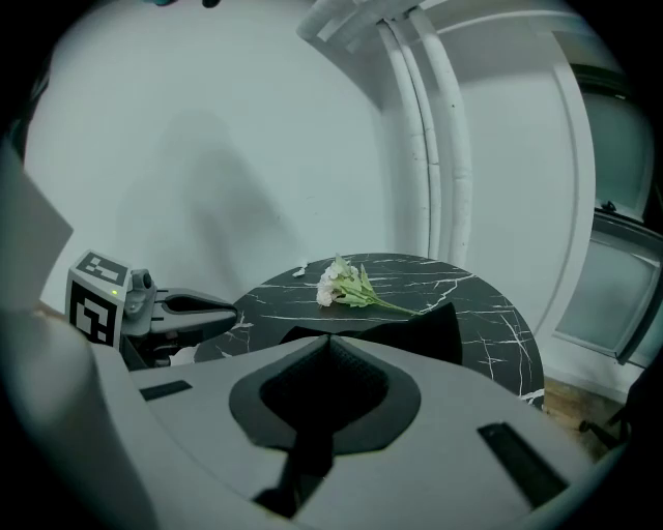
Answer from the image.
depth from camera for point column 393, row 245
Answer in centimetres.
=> about 105.1 centimetres
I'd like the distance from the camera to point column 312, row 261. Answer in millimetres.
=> about 727 millimetres
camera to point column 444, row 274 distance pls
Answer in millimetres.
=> about 428 millimetres
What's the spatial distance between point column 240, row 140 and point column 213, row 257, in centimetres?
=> about 44.2 centimetres
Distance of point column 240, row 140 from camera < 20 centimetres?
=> nope
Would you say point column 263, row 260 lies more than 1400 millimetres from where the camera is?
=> nope
